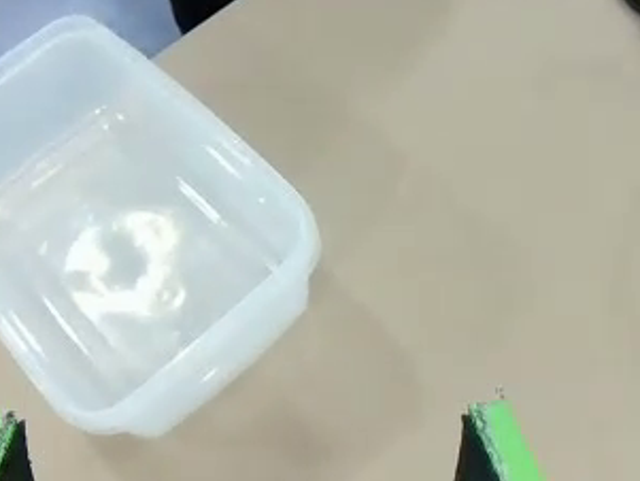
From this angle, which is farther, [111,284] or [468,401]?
[111,284]

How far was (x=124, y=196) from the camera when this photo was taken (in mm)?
653

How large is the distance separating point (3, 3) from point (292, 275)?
2134 millimetres

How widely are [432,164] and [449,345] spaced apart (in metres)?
0.159

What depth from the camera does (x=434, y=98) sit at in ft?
2.199

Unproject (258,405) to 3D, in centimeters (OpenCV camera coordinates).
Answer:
(-4.4, 12.1, 55.9)

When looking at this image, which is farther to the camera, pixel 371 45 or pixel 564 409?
pixel 371 45

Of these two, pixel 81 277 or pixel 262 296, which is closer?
pixel 262 296

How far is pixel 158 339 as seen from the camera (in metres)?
0.586

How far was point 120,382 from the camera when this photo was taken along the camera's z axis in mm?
570

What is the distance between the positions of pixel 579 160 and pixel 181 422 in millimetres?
384

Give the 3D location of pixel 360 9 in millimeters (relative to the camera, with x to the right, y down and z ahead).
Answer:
(42, -225, 732)

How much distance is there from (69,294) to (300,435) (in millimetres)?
226

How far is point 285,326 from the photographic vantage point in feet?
1.872

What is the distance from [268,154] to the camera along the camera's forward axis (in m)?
0.665

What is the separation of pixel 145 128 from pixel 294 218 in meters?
0.240

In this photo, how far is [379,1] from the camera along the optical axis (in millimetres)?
735

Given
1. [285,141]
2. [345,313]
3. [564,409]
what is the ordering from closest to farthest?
[564,409]
[345,313]
[285,141]

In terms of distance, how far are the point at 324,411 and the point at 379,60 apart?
12.97 inches

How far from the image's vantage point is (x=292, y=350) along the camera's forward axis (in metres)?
0.576

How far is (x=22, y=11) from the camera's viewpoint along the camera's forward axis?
2179mm

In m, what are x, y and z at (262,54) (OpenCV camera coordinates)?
(-0.053, -0.178, 0.721)

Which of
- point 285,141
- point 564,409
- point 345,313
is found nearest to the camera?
point 564,409
